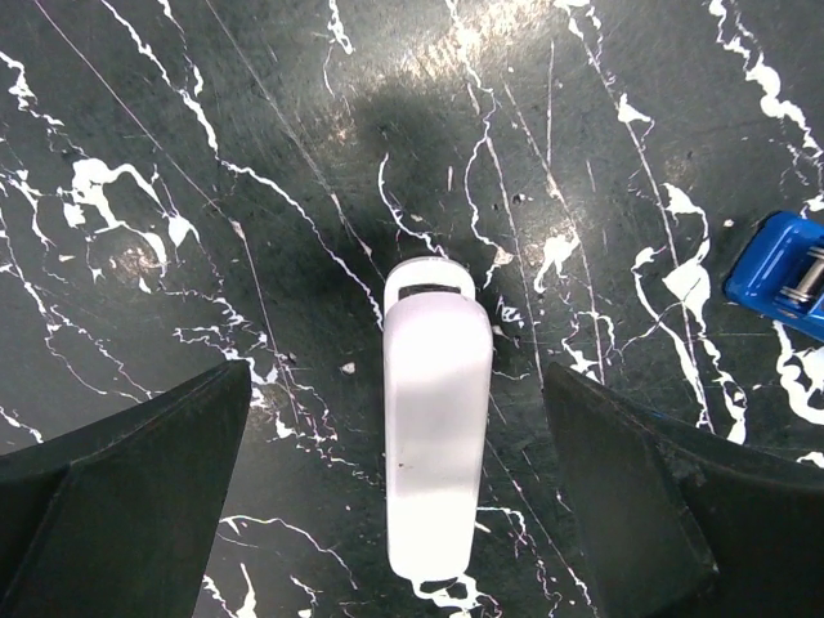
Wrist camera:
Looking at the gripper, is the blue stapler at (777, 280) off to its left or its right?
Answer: right
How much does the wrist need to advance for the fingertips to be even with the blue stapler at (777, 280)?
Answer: about 2.8 centimeters
